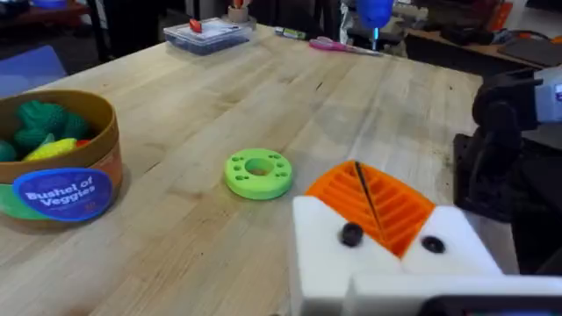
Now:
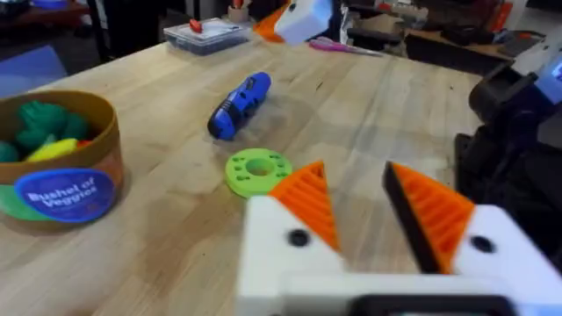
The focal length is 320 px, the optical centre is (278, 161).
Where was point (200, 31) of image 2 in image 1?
[200, 30]
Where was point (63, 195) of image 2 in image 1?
[61, 194]
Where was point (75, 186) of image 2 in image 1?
[73, 185]
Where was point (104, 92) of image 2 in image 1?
[104, 92]
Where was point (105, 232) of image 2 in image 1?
[104, 231]
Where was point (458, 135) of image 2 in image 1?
[458, 135]
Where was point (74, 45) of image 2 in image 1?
[74, 44]
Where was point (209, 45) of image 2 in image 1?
[209, 45]
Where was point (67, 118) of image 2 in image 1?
[66, 117]
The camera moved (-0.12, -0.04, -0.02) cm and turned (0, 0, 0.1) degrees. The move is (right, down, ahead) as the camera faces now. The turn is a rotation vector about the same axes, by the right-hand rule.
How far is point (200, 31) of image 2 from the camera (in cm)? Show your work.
In image 1: (200, 30)
Lens distortion: small
Without the rotation = (200, 30) rotated by (0, 0, -0.1) degrees = (200, 30)
Disparity in y = 30 - 31 = -1 px, too small to triangulate
Estimated depth ≈ 78.9 cm
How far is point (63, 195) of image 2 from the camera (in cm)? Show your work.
In image 1: (61, 194)
Lens distortion: small
Without the rotation = (61, 194) rotated by (0, 0, -0.1) degrees = (61, 194)
Disparity in x = 61 - 63 = -2 px, too small to triangulate
Estimated depth ≈ 29.7 cm
